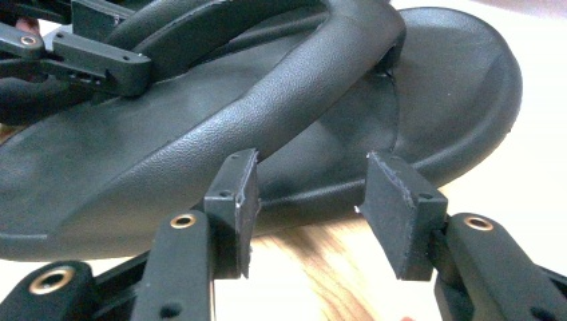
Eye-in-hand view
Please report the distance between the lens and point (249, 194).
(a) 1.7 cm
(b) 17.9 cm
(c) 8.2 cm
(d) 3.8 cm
(c) 8.2 cm

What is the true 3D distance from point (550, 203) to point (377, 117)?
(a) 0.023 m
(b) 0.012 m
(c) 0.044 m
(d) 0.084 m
(d) 0.084 m

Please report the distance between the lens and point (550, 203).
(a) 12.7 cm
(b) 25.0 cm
(a) 12.7 cm

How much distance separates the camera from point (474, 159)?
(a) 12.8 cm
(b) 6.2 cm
(a) 12.8 cm

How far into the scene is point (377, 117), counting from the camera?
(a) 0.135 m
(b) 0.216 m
(a) 0.135 m

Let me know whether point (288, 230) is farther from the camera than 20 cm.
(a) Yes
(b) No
(b) No

